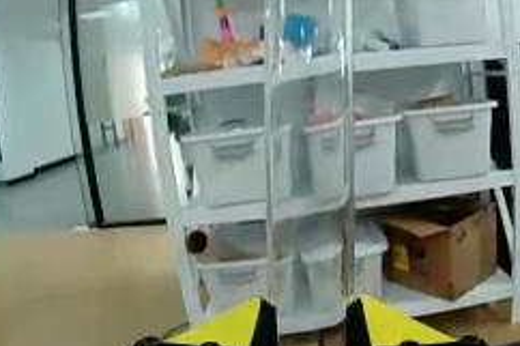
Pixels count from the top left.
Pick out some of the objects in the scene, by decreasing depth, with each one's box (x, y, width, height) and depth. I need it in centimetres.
1. white metal shelf: [382, 269, 132, 49], 147.4 cm
2. white plastic bin: [196, 256, 98, 60], 142.2 cm
3. brown cardboard box: [380, 198, 116, 101], 139.6 cm
4. white metal shelf: [180, 170, 336, 58], 135.8 cm
5. white plastic bin: [402, 101, 94, 80], 134.4 cm
6. white plastic bin: [180, 127, 110, 79], 134.3 cm
7. white metal shelf: [159, 43, 346, 54], 132.6 cm
8. white plastic bin: [301, 221, 88, 91], 10.0 cm

